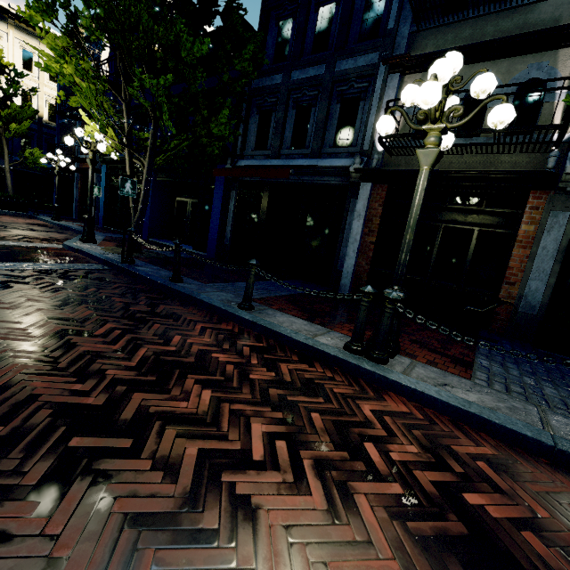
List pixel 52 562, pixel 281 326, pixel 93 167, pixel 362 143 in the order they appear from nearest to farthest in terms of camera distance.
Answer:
pixel 52 562, pixel 281 326, pixel 362 143, pixel 93 167

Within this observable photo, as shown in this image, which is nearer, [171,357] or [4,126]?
[171,357]

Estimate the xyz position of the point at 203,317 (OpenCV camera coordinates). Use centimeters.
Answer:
(-128, 51, 446)

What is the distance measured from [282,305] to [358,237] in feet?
11.4

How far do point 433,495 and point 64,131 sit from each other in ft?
92.7

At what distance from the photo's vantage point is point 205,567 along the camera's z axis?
1240 millimetres

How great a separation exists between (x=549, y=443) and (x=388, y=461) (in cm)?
148

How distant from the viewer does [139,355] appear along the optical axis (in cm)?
294

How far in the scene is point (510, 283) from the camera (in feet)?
19.9

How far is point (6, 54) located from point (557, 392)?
3413 centimetres

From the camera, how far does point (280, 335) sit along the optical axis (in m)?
3.94

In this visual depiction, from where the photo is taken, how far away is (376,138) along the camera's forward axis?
7.77 meters

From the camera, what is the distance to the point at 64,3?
22.8 feet

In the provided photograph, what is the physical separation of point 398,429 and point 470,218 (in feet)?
19.7

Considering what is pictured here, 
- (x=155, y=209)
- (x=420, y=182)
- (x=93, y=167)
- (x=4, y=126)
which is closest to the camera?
(x=420, y=182)

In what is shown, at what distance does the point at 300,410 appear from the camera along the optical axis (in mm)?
2492

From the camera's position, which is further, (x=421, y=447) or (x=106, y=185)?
(x=106, y=185)

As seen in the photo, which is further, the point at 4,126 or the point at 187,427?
the point at 4,126

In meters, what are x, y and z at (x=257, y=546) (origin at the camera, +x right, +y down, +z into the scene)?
(-0.13, 1.25, 1.36)

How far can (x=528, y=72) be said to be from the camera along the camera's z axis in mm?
6012

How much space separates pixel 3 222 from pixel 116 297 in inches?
478

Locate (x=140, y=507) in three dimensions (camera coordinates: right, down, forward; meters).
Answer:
(-0.73, 1.12, 1.44)

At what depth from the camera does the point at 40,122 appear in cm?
2270
